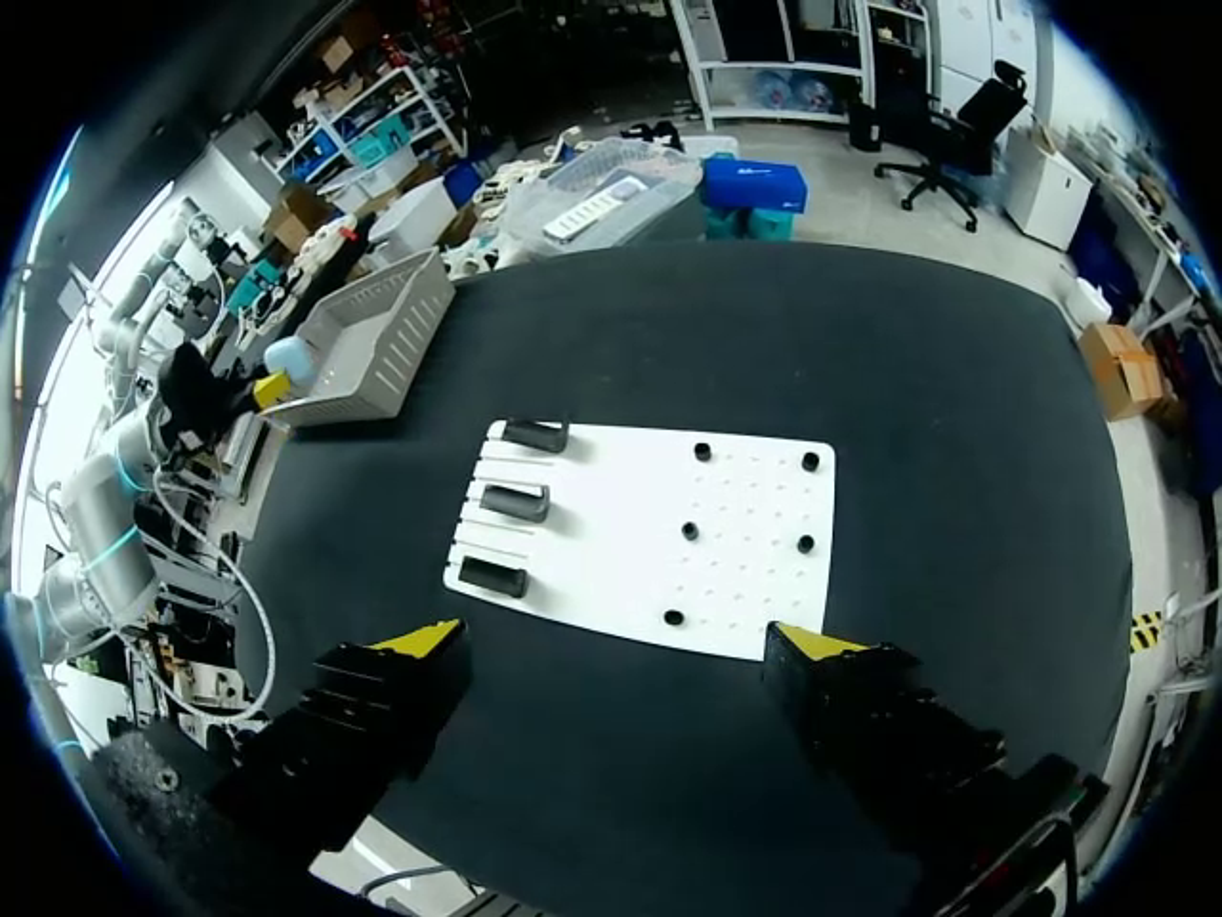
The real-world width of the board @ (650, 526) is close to 160 millimeters.
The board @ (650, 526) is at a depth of 287 millimeters.
